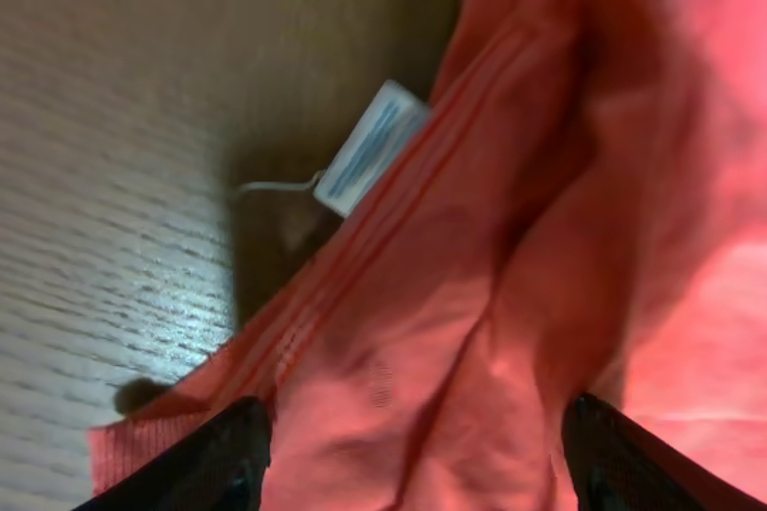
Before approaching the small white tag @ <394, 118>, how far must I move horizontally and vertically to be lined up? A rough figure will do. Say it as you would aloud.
zero inches to the left, then two inches up
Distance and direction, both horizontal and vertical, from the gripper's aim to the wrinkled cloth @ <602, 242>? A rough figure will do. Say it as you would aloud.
two inches to the right, then one inch up
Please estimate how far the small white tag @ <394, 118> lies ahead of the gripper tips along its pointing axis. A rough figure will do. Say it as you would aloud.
two inches
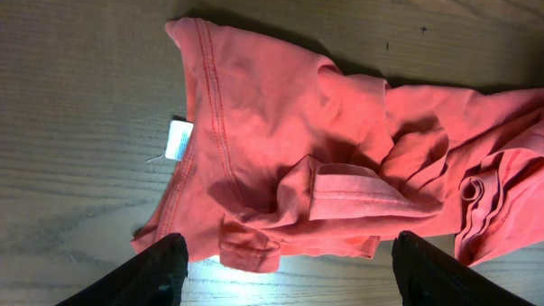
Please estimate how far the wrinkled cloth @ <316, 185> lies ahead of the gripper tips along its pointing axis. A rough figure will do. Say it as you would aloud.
four inches
